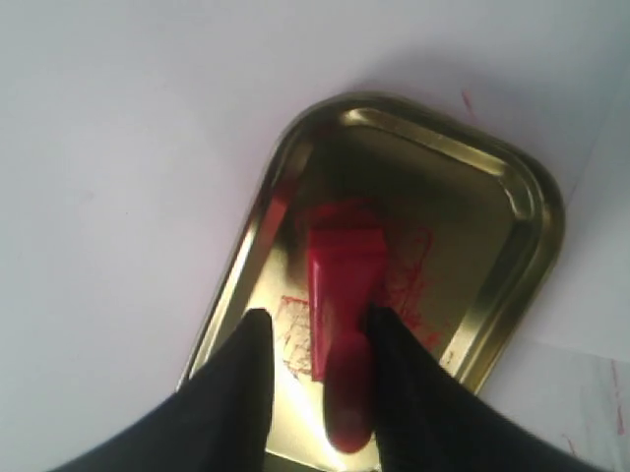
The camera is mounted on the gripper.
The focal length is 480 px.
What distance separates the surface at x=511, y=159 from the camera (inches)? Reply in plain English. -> The surface at x=511, y=159 lies at roughly 5 in from the camera.
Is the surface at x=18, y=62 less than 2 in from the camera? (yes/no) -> No
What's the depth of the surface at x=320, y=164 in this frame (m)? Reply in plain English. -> The surface at x=320, y=164 is at a depth of 0.14 m.
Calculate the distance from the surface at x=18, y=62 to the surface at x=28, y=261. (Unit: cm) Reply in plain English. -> The segment joining the surface at x=18, y=62 and the surface at x=28, y=261 has a length of 6 cm.
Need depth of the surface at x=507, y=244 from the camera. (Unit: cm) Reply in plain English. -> The range from the camera to the surface at x=507, y=244 is 14 cm.
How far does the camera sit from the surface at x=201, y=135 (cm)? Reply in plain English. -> Seen from the camera, the surface at x=201, y=135 lies at a depth of 14 cm.
